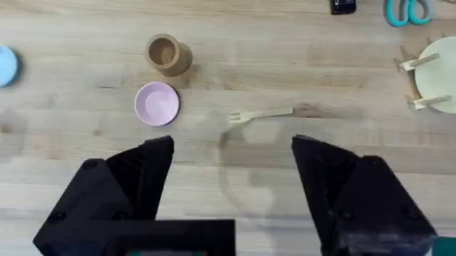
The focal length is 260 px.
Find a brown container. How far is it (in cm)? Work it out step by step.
Position in the image: (169, 55)
Edge pixels: (149, 42), (188, 69)
Apparent size = sqrt((188 - 149)^2 + (69 - 42)^2) = 47 px
Real size: about 7.7 cm
Depth = focal length * real size / apparent size = 260 * 7.7 / 47 = 42.6 cm
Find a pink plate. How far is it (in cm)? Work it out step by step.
Position in the image: (157, 104)
Edge pixels: (134, 104), (179, 104)
Apparent size = 179 - 134 = 45 px
Real size: about 8.2 cm
Depth = focal length * real size / apparent size = 260 * 8.2 / 45 = 47.4 cm
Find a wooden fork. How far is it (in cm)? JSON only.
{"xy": [260, 114], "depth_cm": 46.2}
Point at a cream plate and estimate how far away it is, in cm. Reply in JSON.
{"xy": [440, 84], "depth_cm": 40.7}
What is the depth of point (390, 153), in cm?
45.2
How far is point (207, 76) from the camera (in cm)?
47.2
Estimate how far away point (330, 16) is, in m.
0.467
